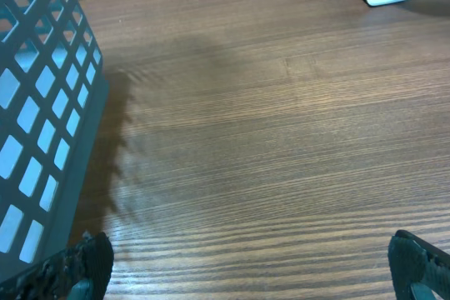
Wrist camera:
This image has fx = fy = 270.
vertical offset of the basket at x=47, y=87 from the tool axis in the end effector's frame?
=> Up 0.9 inches
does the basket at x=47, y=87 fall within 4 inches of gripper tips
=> No
